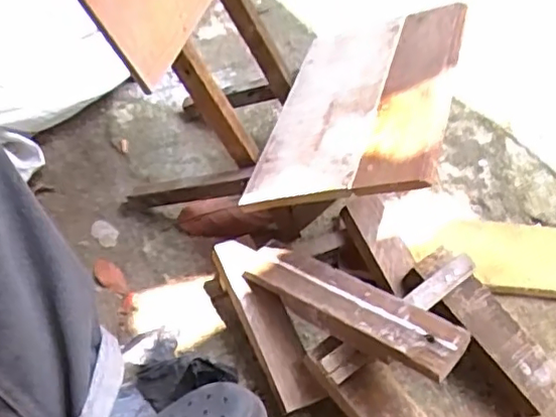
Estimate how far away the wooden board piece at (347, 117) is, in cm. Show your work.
Endpoints: (240, 205), (466, 7)
Real size ≈ 37.3 cm
Size in the image = √((466 − 240)² + (205 − 7)²) = 300 px
Focal length ≈ 620 px
Depth = focal length × real size ÷ size in the image = 620 × 37.3 ÷ 300 = 77.1 cm
